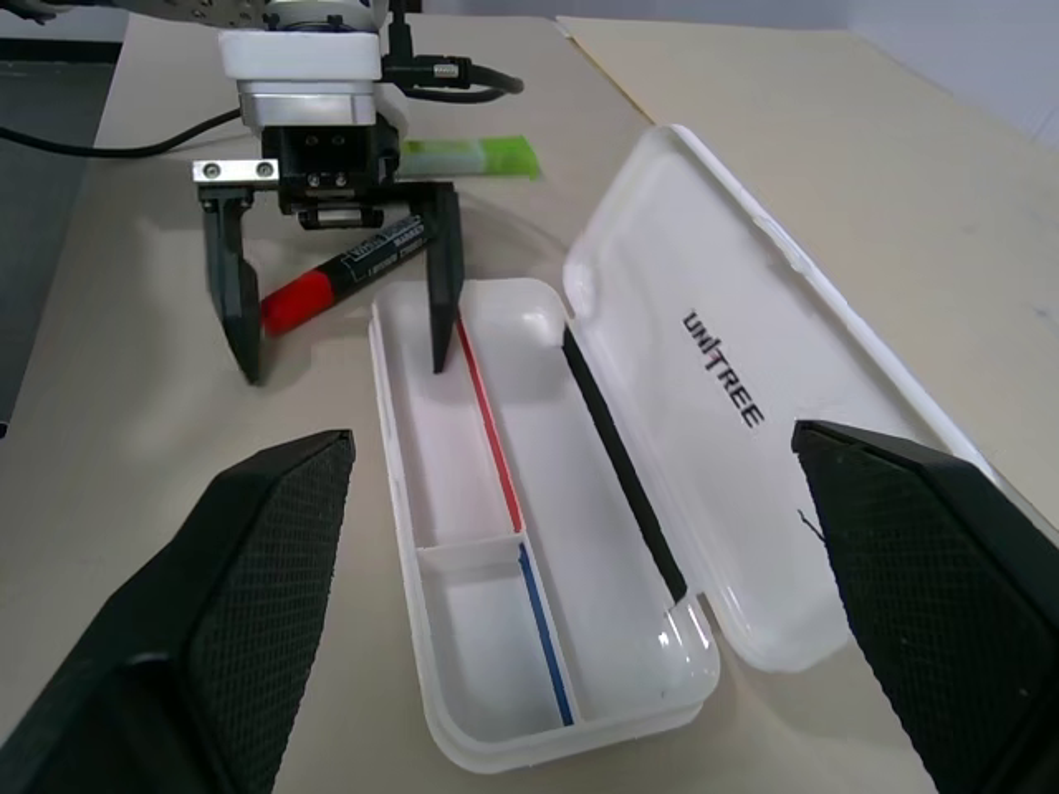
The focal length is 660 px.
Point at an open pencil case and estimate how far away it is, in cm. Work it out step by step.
Position in the image: (546, 695)
Opposite edges: (405, 591), (862, 321)
Apparent size = sqrt((862 - 405)^2 + (591 - 321)^2) = 531 px
Physical size ≈ 15.0 cm
Distance = focal length * physical size / apparent size = 660 * 15.0 / 531 = 18.6 cm
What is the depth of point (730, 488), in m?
0.209
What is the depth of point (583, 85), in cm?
53.4
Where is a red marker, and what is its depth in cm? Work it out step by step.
Position in the image: (345, 280)
Opposite edges: (332, 258), (353, 294)
Apparent size = sqrt((353 - 332)^2 + (294 - 258)^2) = 42 px
Physical size ≈ 1.9 cm
Distance = focal length * physical size / apparent size = 660 * 1.9 / 42 = 29.9 cm
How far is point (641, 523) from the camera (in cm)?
24.3
